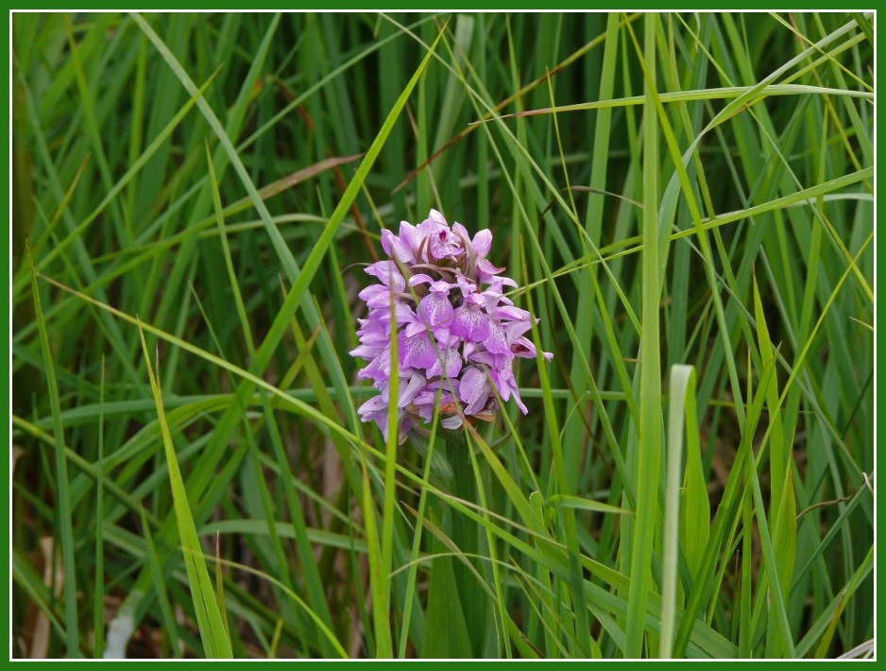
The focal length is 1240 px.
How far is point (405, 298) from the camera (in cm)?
33.3
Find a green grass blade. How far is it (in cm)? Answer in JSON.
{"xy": [59, 481], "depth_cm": 37.9}
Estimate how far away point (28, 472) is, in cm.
52.6
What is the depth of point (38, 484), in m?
0.53
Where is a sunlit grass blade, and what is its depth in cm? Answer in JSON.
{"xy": [190, 541], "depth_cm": 31.8}
